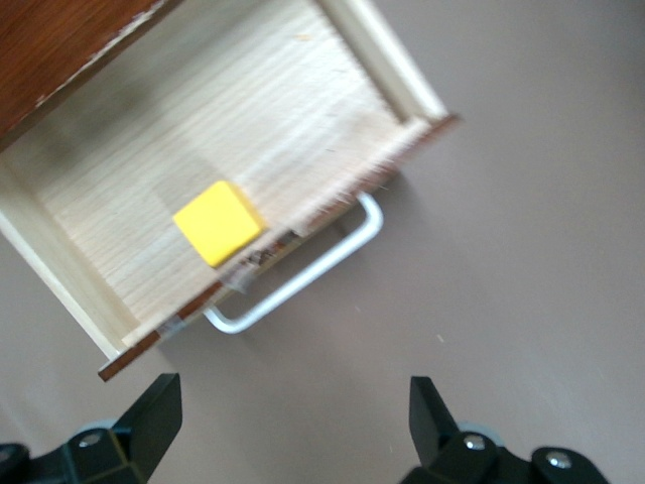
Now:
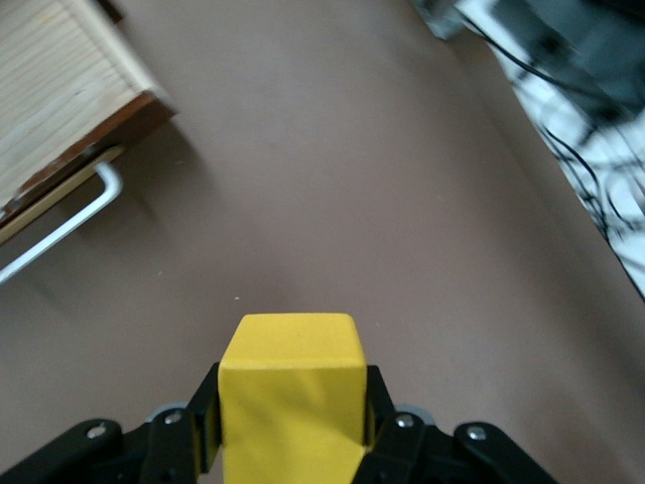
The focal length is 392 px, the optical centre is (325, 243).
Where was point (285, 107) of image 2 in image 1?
[505, 129]
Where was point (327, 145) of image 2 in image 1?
[550, 172]
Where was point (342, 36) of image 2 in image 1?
[572, 49]
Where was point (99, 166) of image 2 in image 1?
[362, 197]
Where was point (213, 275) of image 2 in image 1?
[415, 315]
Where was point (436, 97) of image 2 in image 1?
out of view
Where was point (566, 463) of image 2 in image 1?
out of view
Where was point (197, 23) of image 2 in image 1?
[410, 39]
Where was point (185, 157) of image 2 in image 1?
[392, 184]
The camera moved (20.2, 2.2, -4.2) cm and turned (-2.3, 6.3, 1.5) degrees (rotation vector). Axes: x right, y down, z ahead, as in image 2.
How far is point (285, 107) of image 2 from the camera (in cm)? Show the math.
Same point in image 1: (505, 129)
Lens distortion: small
With the camera's turn undone = (505, 129) rotated by (2.3, -6.3, -1.5) degrees = (454, 113)
Parallax in x = 454 − 285 = 169 px
Pixels from centre = 454 − 325 = 129 px
Depth = (focal length × move right − pixels from centre × move ahead) ÷ parallax = (392 × 20.2 − 129 × (-4.2)) ÷ 169 = (7918.4 − (-541.8)) ÷ 169 = 8460.2 ÷ 169 = 50.1 cm
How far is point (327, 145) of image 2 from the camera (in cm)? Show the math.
Same point in image 1: (550, 172)
Lens distortion: small
With the camera's turn undone = (550, 172) rotated by (2.3, -6.3, -1.5) degrees = (495, 155)
Parallax in x = 495 − 327 = 168 px
Pixels from centre = 495 − 325 = 170 px
Depth = (focal length × move right − pixels from centre × move ahead) ÷ parallax = (392 × 20.2 − 170 × (-4.2)) ÷ 168 = (7918.4 − (-714)) ÷ 168 = 8632.4 ÷ 168 = 51.4 cm
